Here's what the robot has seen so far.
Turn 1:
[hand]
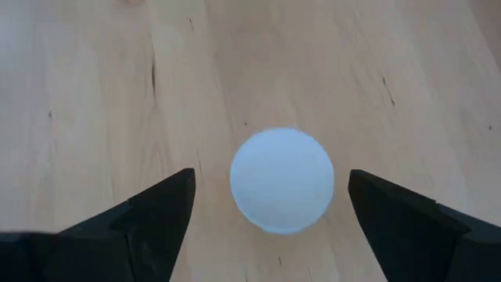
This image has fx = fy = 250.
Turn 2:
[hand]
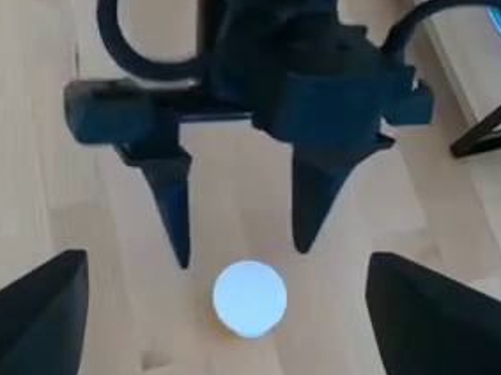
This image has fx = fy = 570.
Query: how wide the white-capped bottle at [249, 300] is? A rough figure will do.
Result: 47 mm.
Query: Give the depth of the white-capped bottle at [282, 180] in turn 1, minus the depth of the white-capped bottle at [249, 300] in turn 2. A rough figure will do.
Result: -249 mm.
